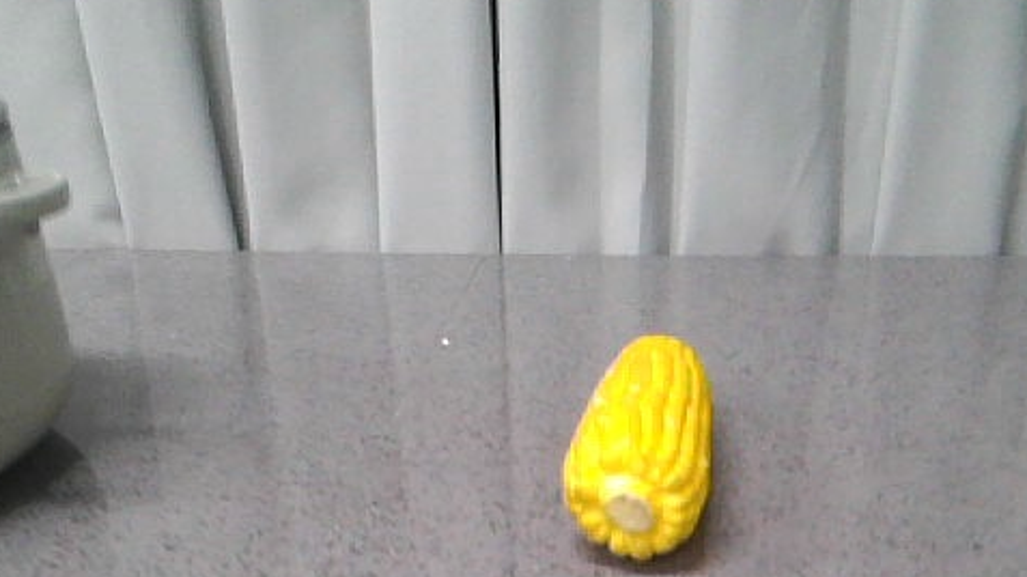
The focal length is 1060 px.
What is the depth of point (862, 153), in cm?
73.6
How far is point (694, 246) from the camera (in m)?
0.77
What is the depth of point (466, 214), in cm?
77.7
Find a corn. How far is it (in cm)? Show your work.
Position in the image: (638, 461)
Edge pixels: (582, 420), (708, 470)
Size in pixels = sqrt((708 - 582)^2 + (470 - 420)^2) = 136 px
Real size: about 4.9 cm
Distance = focal length * real size / size in pixels = 1060 * 4.9 / 136 = 38.2 cm
